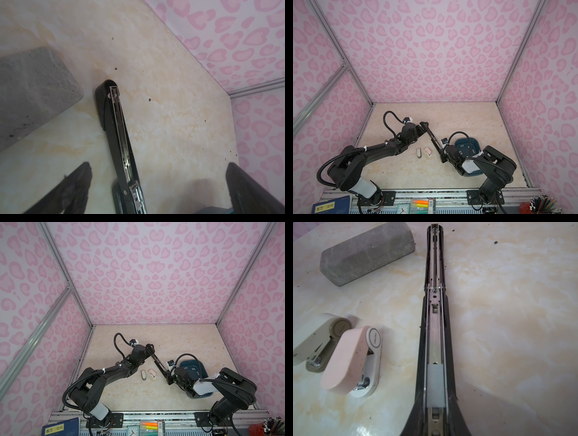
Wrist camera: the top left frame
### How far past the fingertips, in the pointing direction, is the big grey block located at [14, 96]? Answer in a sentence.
The along-axis distance from the fingertips to the big grey block located at [14, 96] works out to 0.047 meters.

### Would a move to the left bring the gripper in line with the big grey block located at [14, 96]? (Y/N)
Y

